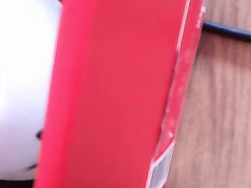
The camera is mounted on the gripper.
1. i need the depth for point (246, 138)
(Unit: metres) Return JSON.
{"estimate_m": 0.180}
2. How far away does point (65, 111) sit from the point where this was shot (metres)? Return JSON.
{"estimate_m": 0.071}
3. Given point (188, 86) and point (27, 73), return the one farther from the camera. Return JSON.
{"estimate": "point (188, 86)"}
4. Which is nearest the camera out of point (13, 5) and point (248, 71)? Return JSON.
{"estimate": "point (13, 5)"}
5. Find the depth of point (18, 79). (Unit: metres) Return JSON.
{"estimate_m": 0.128}
